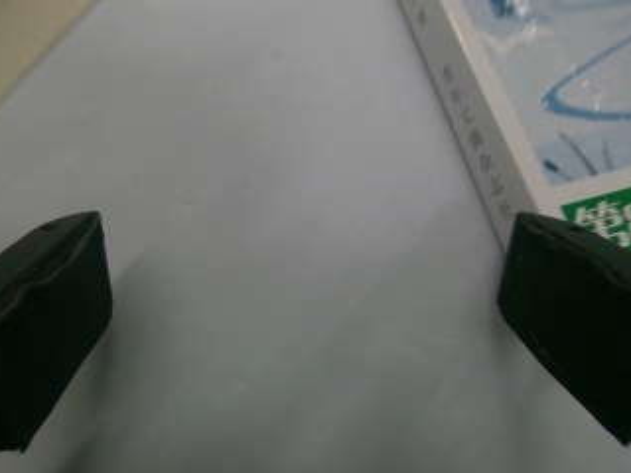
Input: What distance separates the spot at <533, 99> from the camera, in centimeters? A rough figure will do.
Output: Roughly 13 cm from the viewpoint.
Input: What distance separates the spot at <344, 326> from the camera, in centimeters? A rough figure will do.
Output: Roughly 11 cm from the viewpoint.
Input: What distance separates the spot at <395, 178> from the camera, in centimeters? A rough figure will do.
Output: Roughly 12 cm from the viewpoint.
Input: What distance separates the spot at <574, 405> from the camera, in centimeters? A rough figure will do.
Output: Roughly 11 cm from the viewpoint.
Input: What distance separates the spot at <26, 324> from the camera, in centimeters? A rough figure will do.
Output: Roughly 6 cm from the viewpoint.
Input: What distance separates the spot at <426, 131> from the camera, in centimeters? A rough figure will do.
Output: Roughly 12 cm from the viewpoint.
